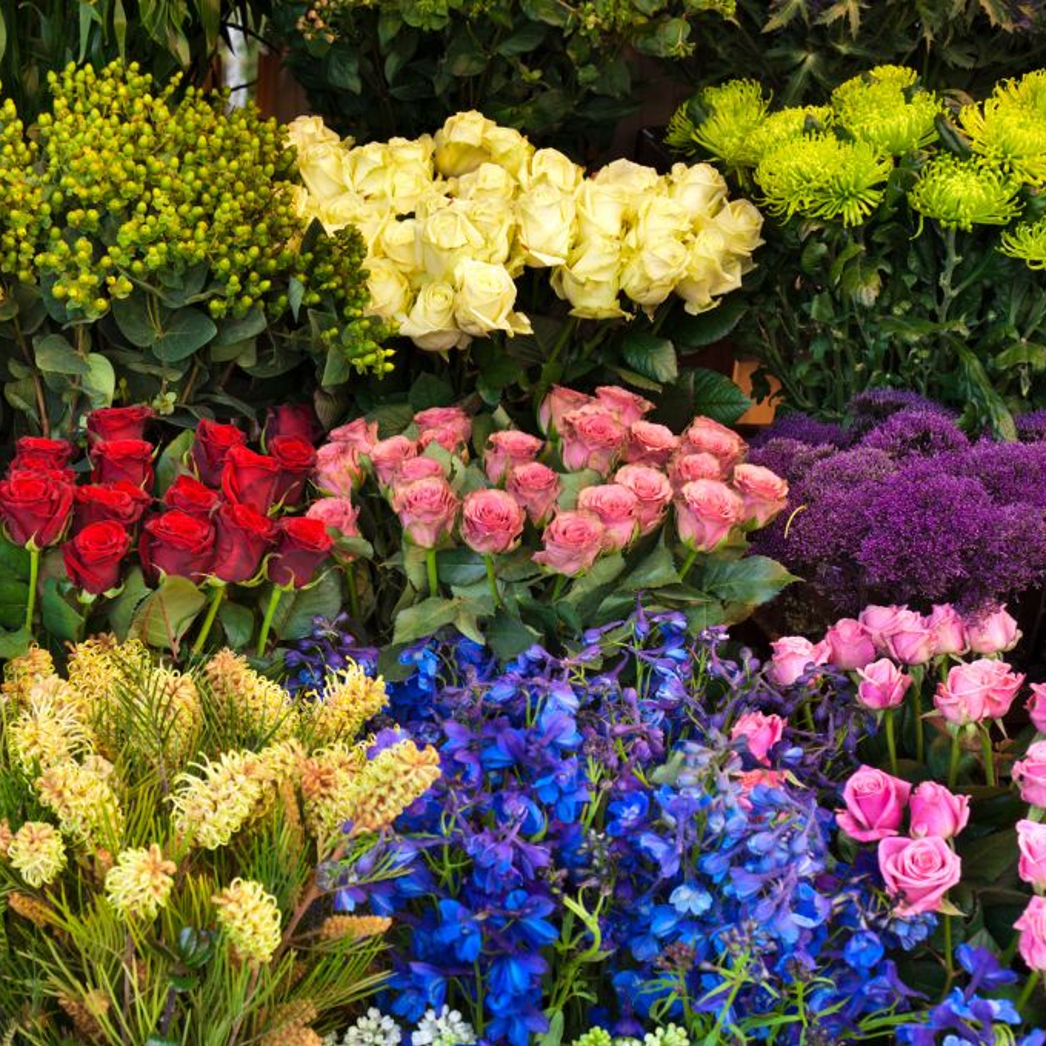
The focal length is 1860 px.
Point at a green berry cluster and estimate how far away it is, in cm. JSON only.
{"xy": [186, 205], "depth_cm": 132.6}
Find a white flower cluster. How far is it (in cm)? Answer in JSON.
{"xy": [519, 225], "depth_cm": 140.4}
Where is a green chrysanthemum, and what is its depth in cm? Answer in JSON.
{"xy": [963, 194], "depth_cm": 136.6}
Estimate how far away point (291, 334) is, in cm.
141.0
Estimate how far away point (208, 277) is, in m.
1.372
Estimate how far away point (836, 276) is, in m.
1.436
